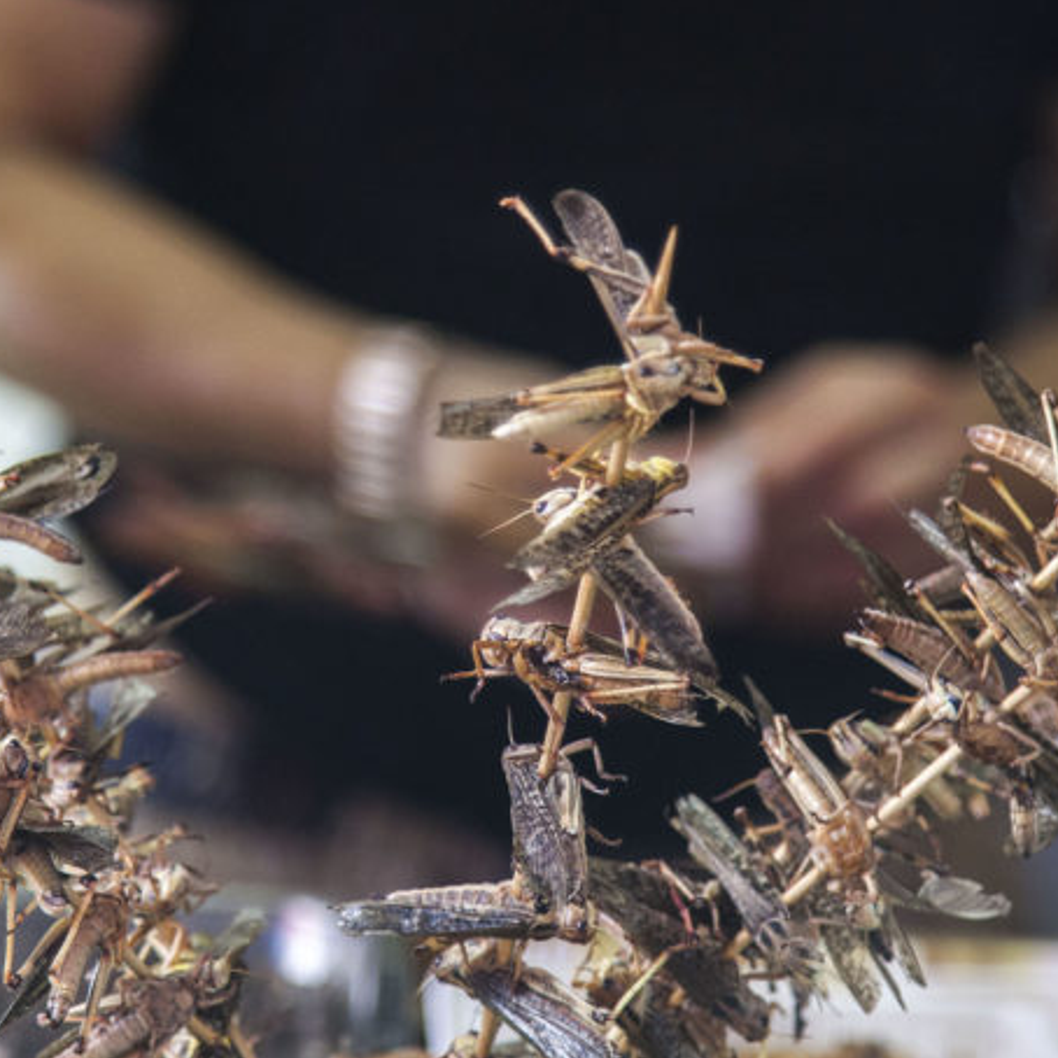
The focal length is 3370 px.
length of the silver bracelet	6.4cm
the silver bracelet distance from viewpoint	107.0cm
